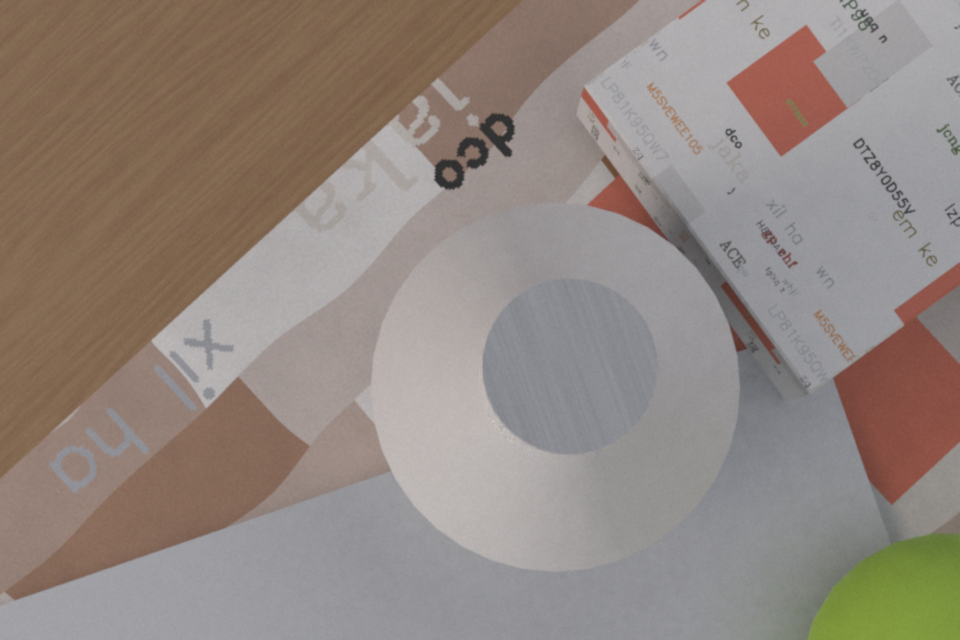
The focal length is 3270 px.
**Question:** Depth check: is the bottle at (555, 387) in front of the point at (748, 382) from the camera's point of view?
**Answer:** Yes

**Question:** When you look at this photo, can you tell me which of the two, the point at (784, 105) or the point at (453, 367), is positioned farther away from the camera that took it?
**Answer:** The point at (784, 105)

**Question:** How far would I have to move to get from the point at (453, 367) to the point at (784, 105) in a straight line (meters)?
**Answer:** 0.193 m

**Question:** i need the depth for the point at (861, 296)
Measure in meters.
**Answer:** 0.796 m

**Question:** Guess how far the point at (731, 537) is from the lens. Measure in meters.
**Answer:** 0.857 m

